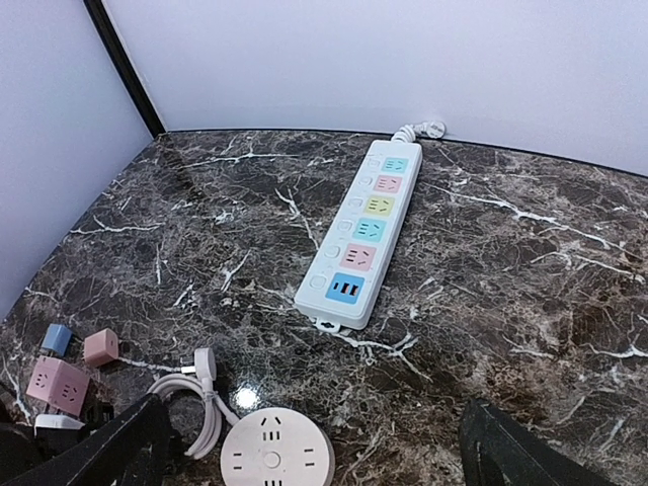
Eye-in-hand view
- Coming at the pink cube at 102,344 from the side nearest the gripper: is that from the right or left in the image? Format: JSON
- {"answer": "right"}
- Would at least one of these be false in the camera view: 'the pink cube at 102,344 is left of the gripper', 'the gripper is right of the pink cube at 102,344'? Format: JSON
- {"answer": "no"}
